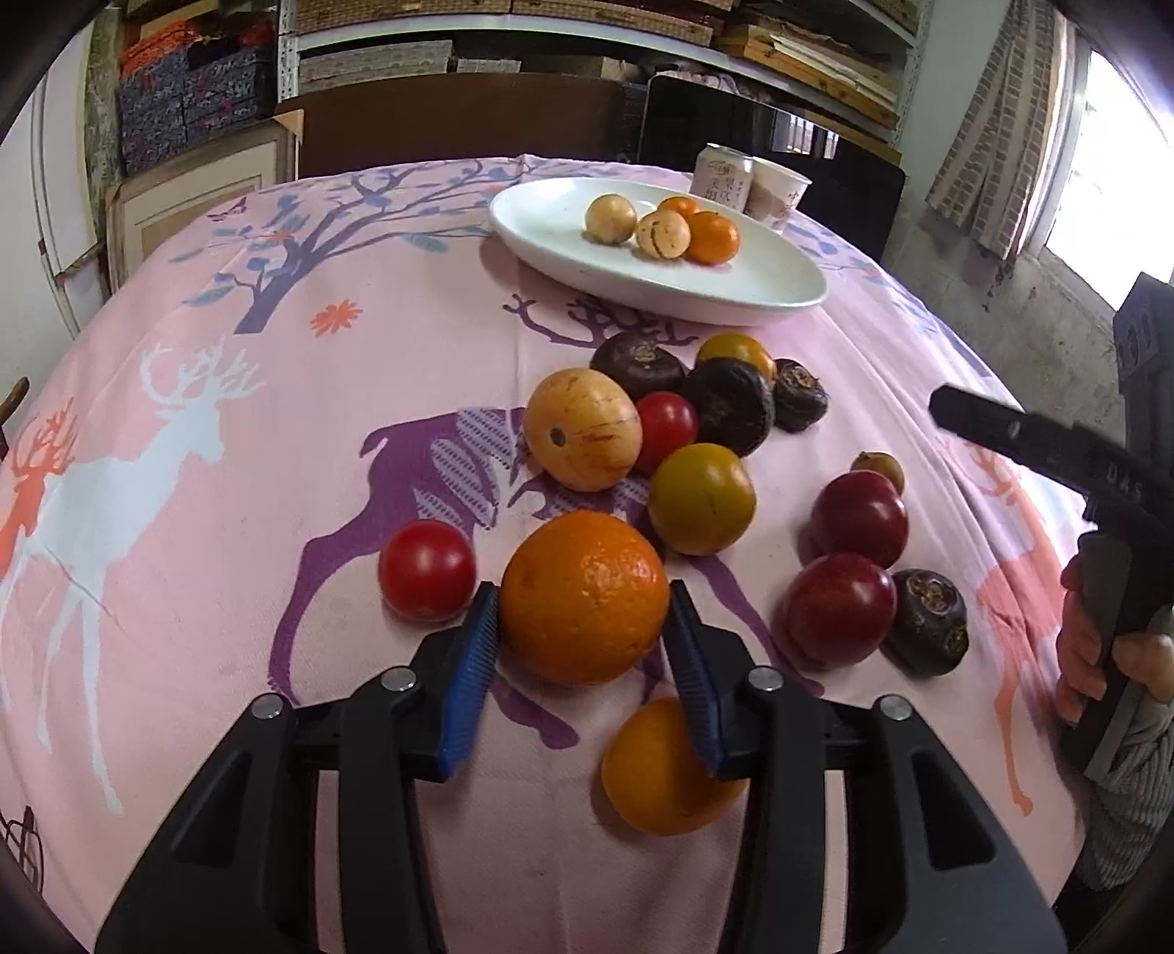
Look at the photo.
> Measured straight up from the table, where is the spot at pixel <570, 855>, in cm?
0.0 cm.
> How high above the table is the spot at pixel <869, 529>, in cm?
2.9 cm.
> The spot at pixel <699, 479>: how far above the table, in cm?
3.0 cm.
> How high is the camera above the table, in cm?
13.1 cm.
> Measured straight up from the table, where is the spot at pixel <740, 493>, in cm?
2.9 cm.
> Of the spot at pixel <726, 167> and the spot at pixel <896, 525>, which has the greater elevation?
The spot at pixel <726, 167>.
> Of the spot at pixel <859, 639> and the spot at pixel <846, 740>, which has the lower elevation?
The spot at pixel <859, 639>.
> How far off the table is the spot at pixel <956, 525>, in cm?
0.0 cm.
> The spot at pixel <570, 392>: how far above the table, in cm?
3.5 cm.
